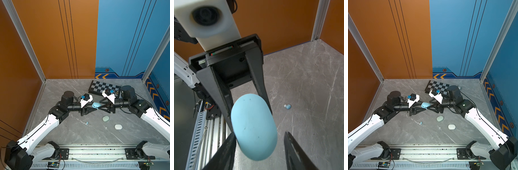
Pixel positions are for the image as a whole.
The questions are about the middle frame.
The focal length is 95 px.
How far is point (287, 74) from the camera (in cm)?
53.8
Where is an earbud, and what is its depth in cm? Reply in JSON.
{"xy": [287, 106], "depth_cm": 40.8}
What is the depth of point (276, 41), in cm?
70.8
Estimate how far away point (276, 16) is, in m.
0.602
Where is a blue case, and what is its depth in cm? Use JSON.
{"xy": [253, 126], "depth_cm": 8.8}
